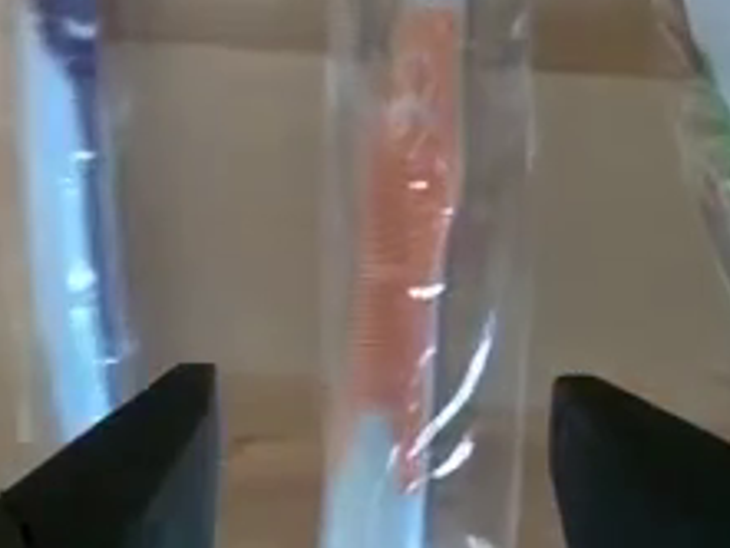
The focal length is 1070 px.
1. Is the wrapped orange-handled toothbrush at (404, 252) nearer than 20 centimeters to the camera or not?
yep
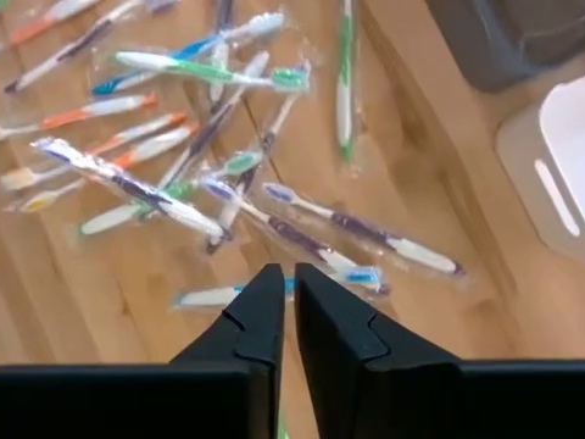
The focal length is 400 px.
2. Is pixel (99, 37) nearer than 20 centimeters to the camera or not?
nope
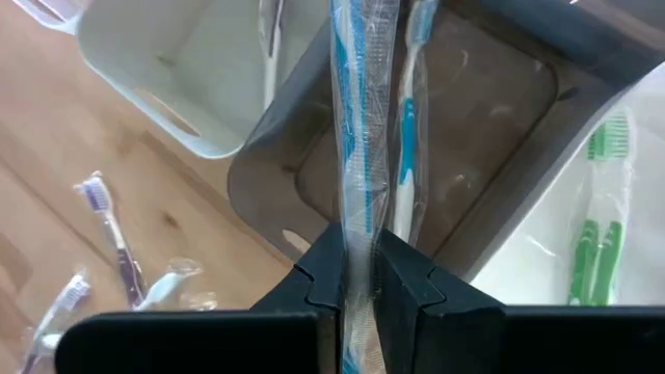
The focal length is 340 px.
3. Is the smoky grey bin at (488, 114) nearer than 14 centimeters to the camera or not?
nope
